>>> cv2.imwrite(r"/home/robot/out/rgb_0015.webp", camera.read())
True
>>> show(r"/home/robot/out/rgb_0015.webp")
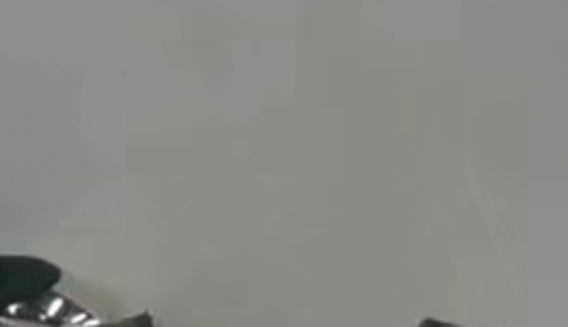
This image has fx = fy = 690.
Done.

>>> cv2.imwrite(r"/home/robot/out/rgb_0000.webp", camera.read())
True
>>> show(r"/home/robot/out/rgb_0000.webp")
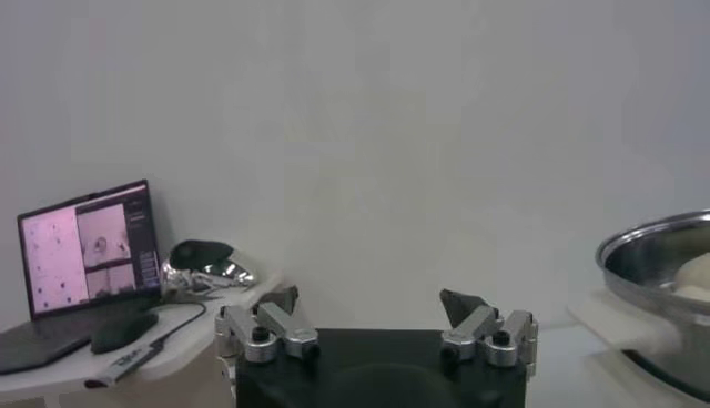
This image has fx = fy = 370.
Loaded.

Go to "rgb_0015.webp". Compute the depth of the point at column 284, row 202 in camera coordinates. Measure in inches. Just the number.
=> 28
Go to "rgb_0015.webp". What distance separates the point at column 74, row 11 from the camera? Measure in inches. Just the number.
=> 28
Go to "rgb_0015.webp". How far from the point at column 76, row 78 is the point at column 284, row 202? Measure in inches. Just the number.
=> 10
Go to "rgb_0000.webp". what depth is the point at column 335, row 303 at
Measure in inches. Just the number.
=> 28
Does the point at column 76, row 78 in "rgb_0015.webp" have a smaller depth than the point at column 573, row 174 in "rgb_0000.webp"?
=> No.
